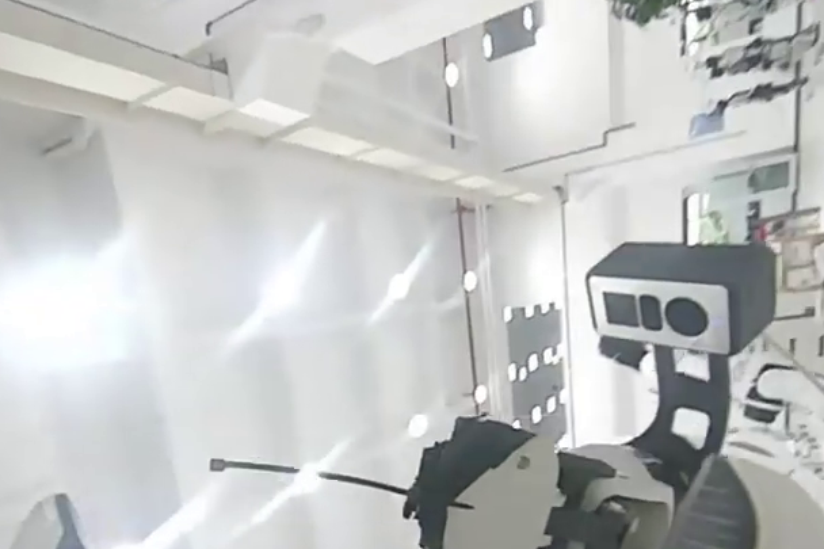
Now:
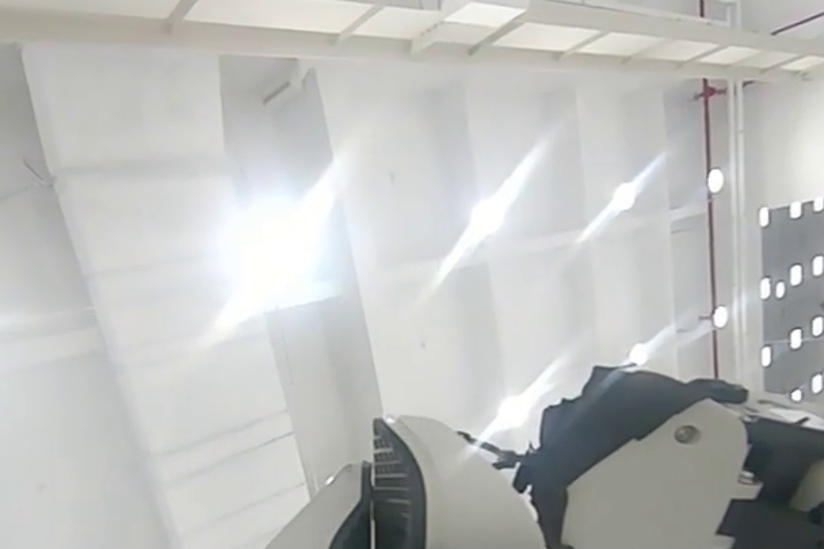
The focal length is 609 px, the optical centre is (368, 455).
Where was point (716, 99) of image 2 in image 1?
[466, 216]
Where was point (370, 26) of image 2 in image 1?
[162, 101]
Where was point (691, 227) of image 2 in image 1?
[454, 317]
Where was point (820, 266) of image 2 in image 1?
[549, 356]
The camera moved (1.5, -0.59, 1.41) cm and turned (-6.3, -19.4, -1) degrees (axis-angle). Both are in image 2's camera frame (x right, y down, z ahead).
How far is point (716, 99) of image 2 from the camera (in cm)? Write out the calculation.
In image 1: (466, 216)
Lens distortion: small
With the camera's turn undone = (466, 216) rotated by (6.3, 19.4, 1) degrees = (718, 101)
Disparity in x = 718 - 716 = 2 px, too small to triangulate
Depth by eye: about 494.0 cm
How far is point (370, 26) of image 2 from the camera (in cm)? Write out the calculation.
In image 1: (162, 101)
Lens distortion: small
With the camera's turn undone = (162, 101) rotated by (6.3, 19.4, 1) degrees = (376, 26)
Disparity in x = 376 - 370 = 6 px, too small to triangulate
Depth by eye: about 245.8 cm
